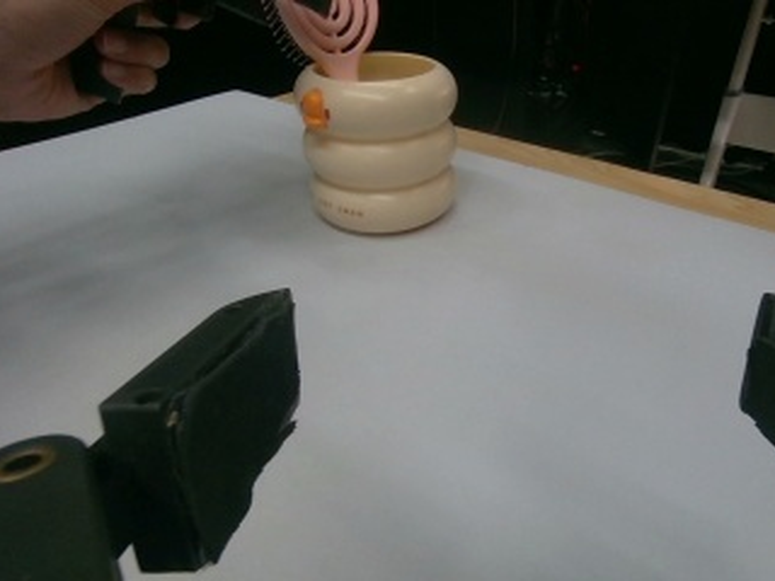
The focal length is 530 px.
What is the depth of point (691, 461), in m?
0.21
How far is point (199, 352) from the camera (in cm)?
6.9
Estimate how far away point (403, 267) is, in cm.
32.4
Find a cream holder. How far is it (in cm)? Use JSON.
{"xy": [379, 136], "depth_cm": 31.1}
